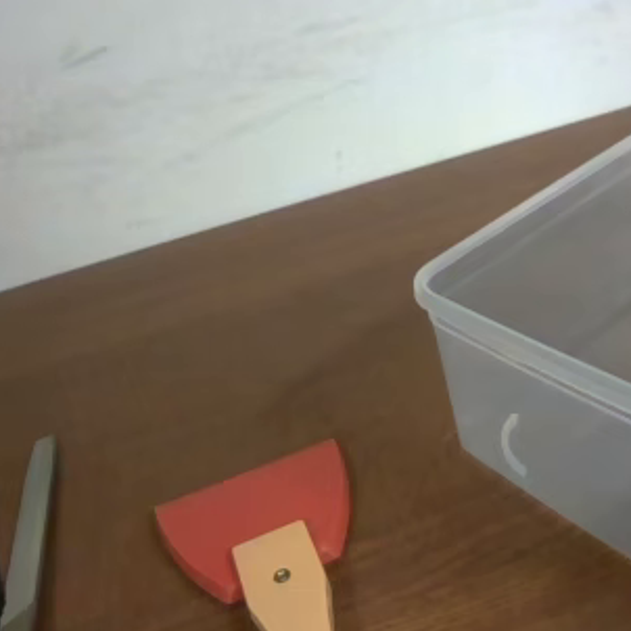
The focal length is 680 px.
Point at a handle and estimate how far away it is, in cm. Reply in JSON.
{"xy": [285, 581], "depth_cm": 28.2}
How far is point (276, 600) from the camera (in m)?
0.275
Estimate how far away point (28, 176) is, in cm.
57.0
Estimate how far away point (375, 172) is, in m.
0.636
